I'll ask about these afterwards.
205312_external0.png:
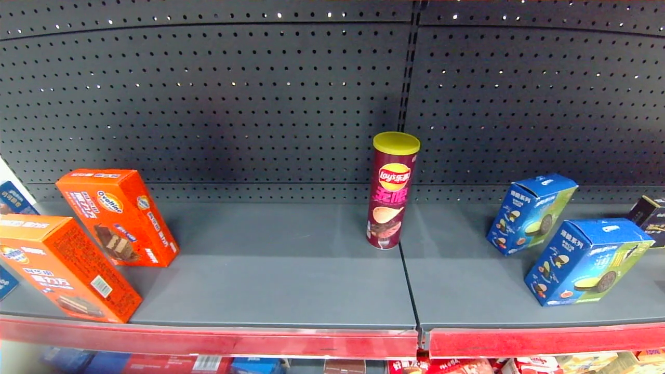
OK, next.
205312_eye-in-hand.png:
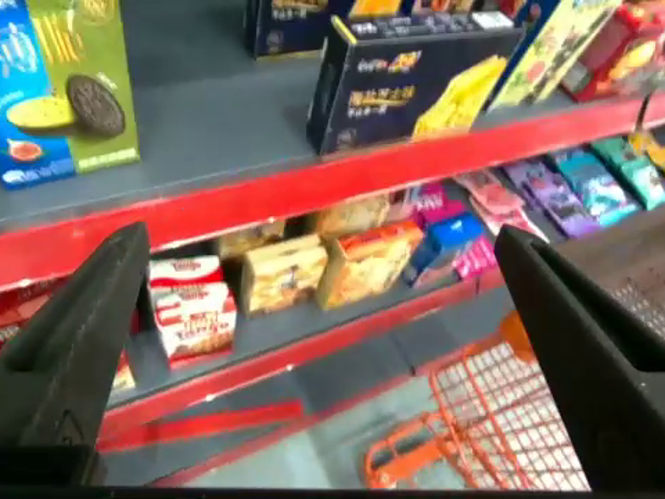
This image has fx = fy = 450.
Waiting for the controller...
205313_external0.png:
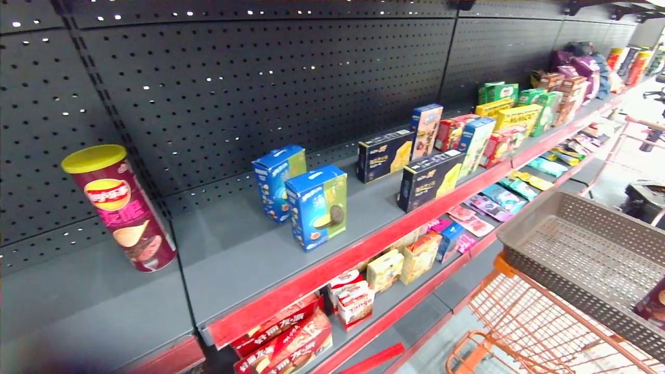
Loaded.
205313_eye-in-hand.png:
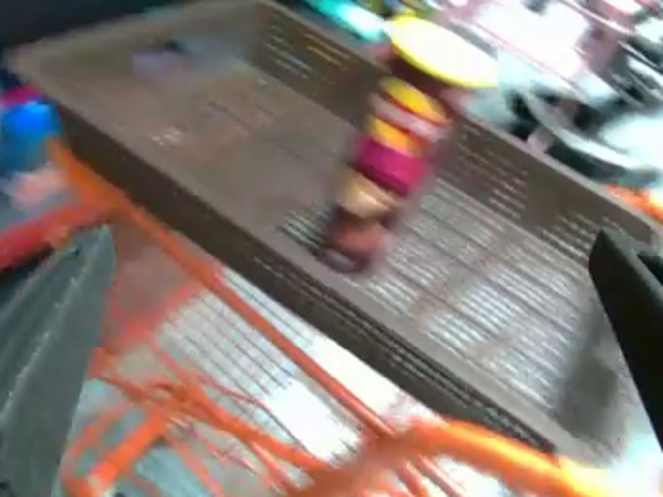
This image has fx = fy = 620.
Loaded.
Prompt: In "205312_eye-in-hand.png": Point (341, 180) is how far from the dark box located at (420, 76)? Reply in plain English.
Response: I'd say 0.102 m.

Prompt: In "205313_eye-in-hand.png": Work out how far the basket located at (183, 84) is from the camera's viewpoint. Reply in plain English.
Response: Approximately 0.681 m.

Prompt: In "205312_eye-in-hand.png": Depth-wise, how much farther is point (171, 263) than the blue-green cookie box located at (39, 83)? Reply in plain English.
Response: Roughly 0.338 m.

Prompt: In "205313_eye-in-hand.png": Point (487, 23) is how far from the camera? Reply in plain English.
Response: The depth is 1.611 m.

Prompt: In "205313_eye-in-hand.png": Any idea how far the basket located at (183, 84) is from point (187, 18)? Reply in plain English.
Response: I'd say 0.068 m.

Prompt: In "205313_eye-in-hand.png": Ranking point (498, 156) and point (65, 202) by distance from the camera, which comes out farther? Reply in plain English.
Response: Point (65, 202) lies farther out.

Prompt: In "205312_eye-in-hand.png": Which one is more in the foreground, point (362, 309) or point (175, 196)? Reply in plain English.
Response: Looks like point (175, 196).

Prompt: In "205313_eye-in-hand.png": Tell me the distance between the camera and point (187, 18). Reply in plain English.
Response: Looks like 0.656 m.

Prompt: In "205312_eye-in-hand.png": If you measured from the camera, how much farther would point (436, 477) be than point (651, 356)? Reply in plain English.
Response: About 0.993 m further away.

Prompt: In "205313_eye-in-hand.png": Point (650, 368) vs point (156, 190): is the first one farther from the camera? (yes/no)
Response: No

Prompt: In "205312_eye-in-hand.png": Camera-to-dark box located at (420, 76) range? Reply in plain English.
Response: Maybe 0.355 m.

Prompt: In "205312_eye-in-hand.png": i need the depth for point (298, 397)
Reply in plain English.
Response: Looks like 1.026 m.

